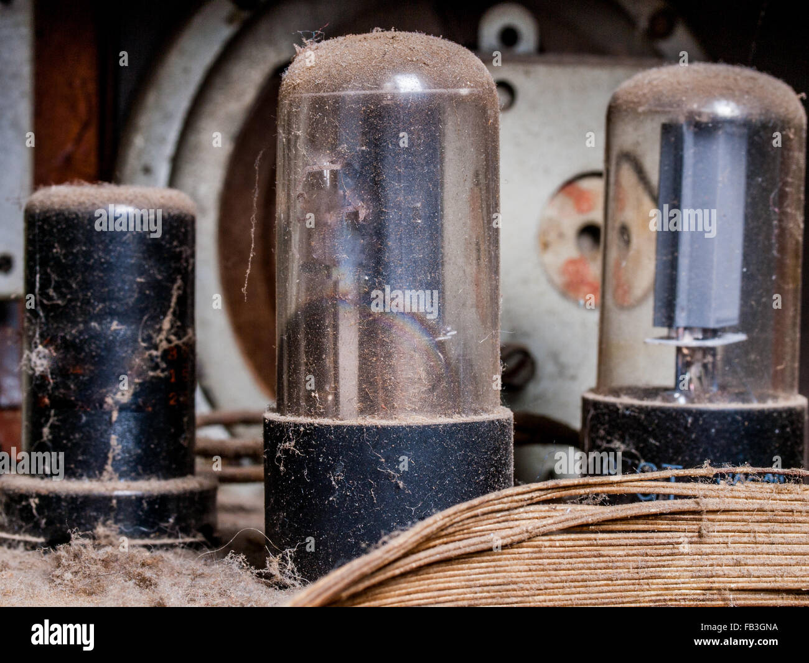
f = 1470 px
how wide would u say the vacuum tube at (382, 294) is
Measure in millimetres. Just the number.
29
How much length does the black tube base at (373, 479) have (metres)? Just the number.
0.033
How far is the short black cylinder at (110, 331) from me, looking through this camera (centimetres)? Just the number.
21.2
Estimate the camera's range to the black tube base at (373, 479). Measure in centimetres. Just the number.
18.7
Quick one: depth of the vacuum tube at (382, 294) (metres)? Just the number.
0.191
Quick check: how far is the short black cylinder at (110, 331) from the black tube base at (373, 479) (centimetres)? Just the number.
4.9
